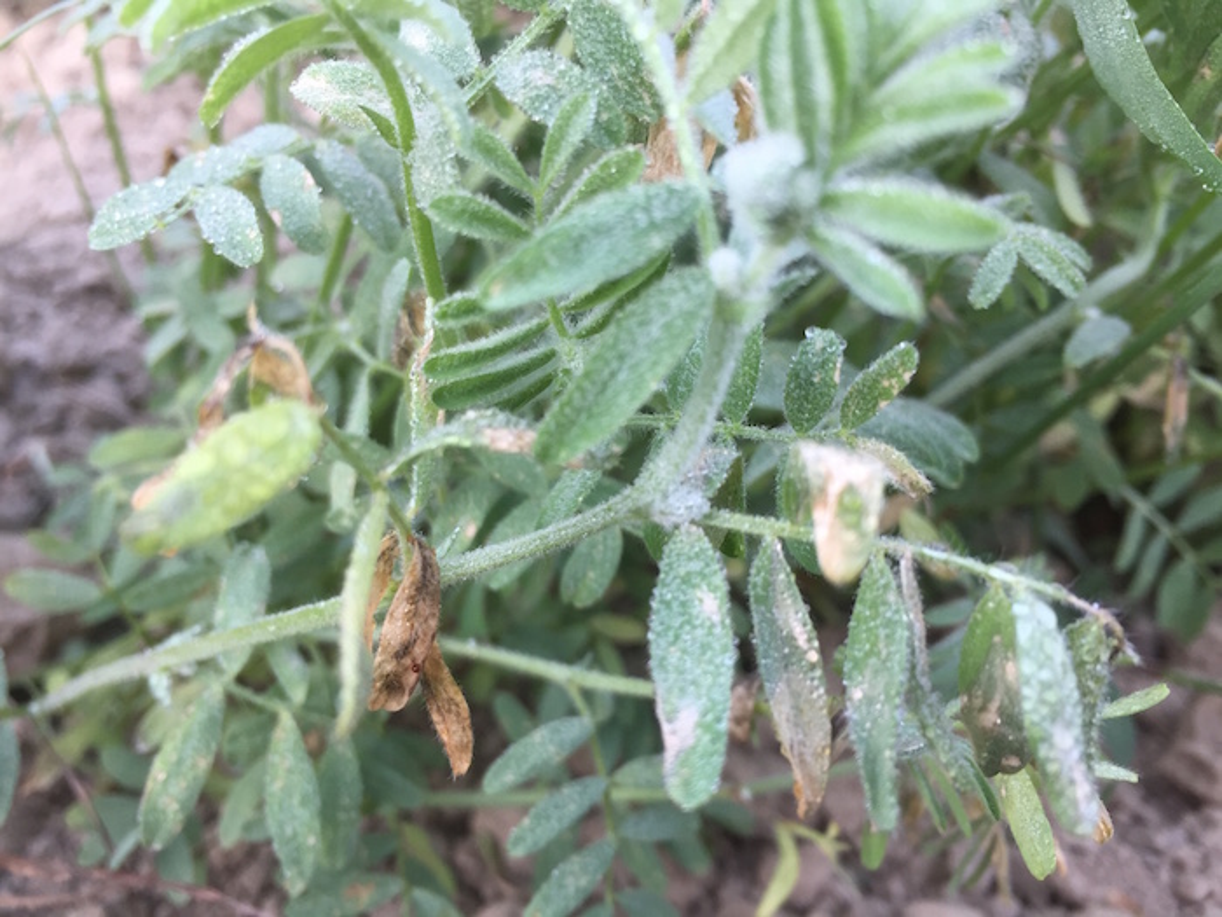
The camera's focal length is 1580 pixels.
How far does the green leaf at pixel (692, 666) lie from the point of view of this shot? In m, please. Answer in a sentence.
From the viewpoint of this photo, the green leaf at pixel (692, 666) is 0.106 m away.
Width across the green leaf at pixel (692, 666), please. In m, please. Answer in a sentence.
The physical width of the green leaf at pixel (692, 666) comes out to 0.006 m.
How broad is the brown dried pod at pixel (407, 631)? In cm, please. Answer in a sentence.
The brown dried pod at pixel (407, 631) has a width of 0.4 cm.
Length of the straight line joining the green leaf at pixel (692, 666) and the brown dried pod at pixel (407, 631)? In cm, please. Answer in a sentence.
A string stretched from the green leaf at pixel (692, 666) to the brown dried pod at pixel (407, 631) would measure 2.2 cm.
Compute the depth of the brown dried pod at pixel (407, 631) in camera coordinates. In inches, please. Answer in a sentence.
The camera is separated from the brown dried pod at pixel (407, 631) by 4.5 in.
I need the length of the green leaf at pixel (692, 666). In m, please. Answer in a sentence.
The span of the green leaf at pixel (692, 666) along its longest direction is 0.019 m.
